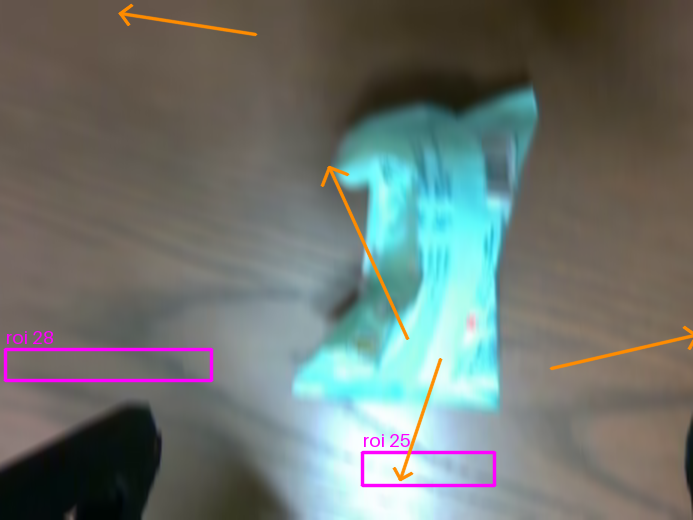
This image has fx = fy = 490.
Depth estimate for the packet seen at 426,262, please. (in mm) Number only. 160
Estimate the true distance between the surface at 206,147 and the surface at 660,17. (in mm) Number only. 186
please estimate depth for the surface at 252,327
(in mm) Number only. 223
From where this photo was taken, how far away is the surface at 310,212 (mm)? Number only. 208
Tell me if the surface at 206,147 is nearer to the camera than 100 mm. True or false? False
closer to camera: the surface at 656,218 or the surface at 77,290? surface at 656,218
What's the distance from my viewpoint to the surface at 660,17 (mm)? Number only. 177
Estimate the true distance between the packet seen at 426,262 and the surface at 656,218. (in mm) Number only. 110
